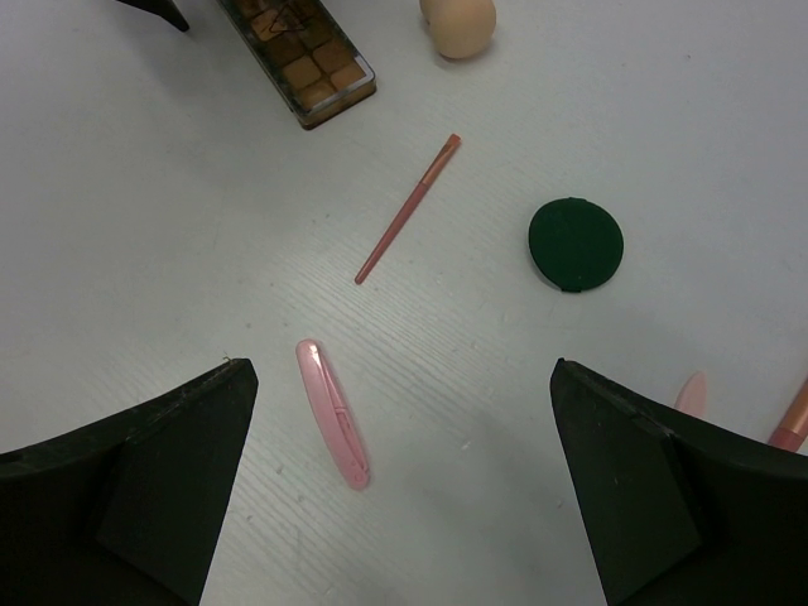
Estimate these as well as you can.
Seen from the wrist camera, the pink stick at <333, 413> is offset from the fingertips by 0.033 m to the left.
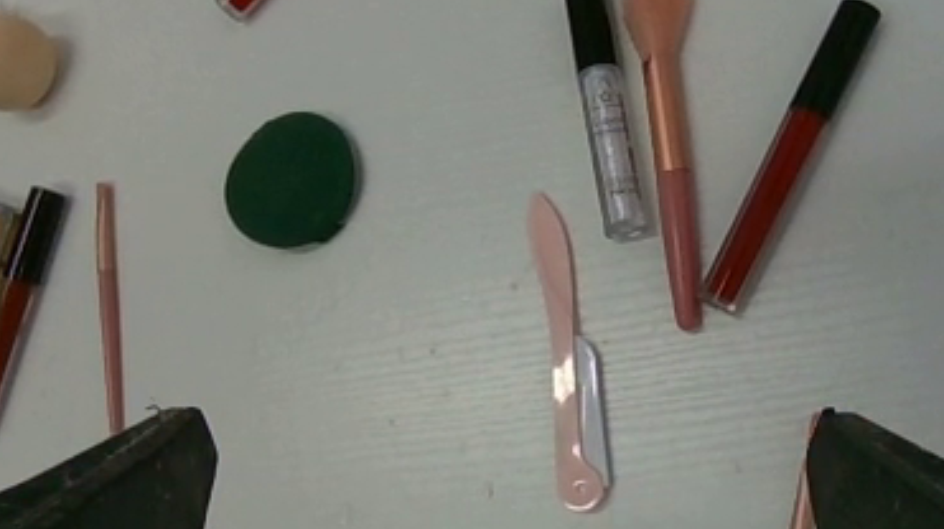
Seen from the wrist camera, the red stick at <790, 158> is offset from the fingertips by 0.086 m to the right.
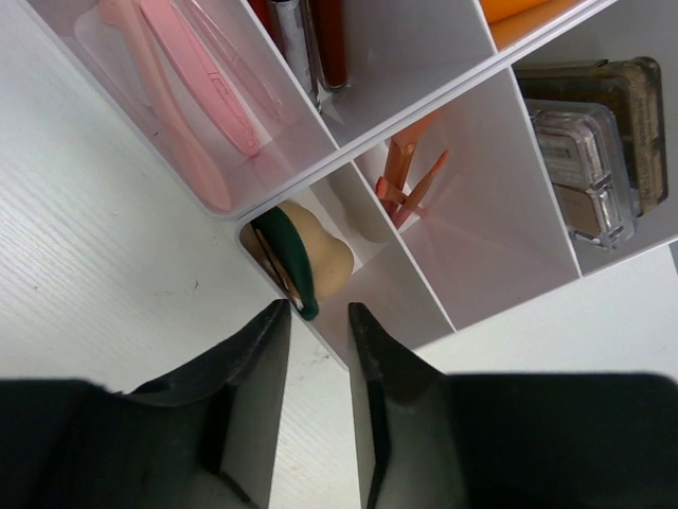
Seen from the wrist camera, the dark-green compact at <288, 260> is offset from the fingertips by 0.012 m to the left.
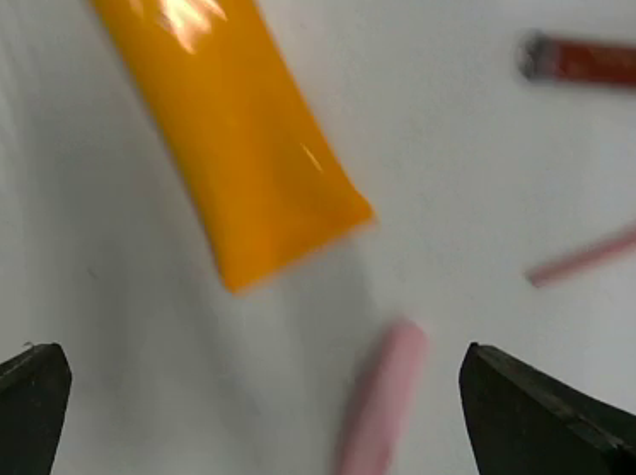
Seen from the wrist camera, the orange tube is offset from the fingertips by 0.012 m to the left.
